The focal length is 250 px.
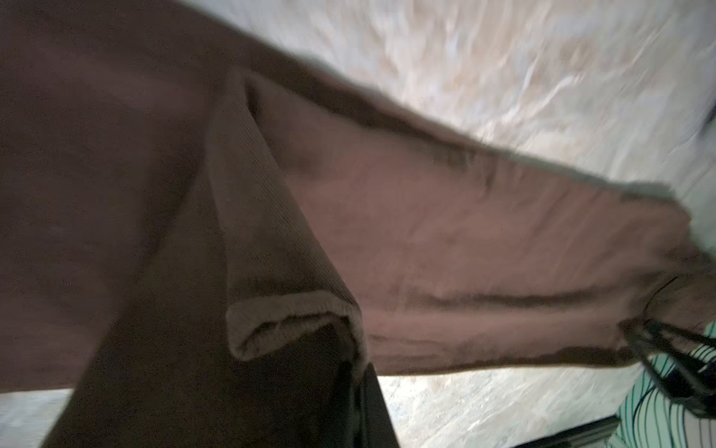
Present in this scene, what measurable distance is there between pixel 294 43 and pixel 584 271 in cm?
38.5

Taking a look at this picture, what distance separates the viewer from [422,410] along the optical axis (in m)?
0.320

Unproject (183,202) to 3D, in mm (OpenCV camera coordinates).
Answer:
(-102, -16, 152)

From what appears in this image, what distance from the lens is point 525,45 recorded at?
19.5 centimetres

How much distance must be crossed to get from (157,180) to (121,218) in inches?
1.19

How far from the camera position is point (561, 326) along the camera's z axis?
1.091 feet

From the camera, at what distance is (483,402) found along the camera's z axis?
366 mm

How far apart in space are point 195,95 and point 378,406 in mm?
163

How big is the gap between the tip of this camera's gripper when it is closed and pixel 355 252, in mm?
105

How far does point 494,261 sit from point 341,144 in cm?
18.9

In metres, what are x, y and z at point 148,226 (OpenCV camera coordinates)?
(-0.122, -0.002, 0.151)

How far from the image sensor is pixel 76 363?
0.532 feet

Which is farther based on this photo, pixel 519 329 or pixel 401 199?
pixel 519 329

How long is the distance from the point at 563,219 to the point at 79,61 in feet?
1.263

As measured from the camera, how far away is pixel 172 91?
134mm

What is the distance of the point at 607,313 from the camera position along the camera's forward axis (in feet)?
1.163

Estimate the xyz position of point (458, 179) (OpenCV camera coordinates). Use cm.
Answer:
(8.6, -3.8, 20.2)

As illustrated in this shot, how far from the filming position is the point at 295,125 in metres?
0.154

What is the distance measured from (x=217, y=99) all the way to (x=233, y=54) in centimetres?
2.4

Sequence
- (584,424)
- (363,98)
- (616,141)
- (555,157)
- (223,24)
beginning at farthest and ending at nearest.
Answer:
(584,424) > (616,141) > (555,157) > (363,98) > (223,24)

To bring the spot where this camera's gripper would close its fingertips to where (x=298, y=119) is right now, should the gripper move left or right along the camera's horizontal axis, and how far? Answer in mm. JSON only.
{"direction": "left", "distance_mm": 32}

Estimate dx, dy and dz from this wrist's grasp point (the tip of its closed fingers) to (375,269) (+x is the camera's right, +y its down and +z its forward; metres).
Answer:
(0.019, -0.021, 0.109)

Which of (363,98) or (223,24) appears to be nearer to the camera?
(223,24)

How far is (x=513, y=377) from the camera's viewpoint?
37.2 cm

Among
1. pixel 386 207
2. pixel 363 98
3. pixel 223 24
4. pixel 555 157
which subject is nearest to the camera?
pixel 223 24

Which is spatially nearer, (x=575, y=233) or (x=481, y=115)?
(x=481, y=115)

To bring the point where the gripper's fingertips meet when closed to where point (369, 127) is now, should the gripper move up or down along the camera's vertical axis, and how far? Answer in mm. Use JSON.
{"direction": "up", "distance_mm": 116}
